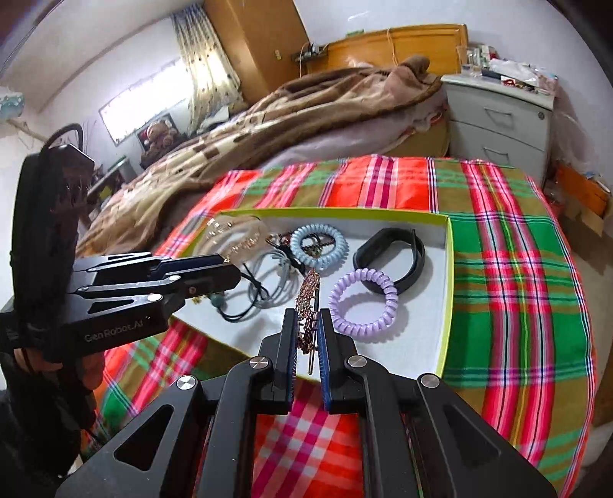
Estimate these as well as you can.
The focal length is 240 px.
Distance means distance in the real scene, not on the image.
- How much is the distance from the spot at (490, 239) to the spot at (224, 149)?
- 35.0 in
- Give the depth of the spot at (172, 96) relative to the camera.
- 70.5 in
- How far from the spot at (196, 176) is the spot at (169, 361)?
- 23.4 in
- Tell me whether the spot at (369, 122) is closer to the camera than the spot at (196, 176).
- Yes
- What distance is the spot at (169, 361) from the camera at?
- 7.7 in
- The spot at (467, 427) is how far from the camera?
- 1.7 in
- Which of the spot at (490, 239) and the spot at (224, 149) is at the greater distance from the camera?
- The spot at (224, 149)
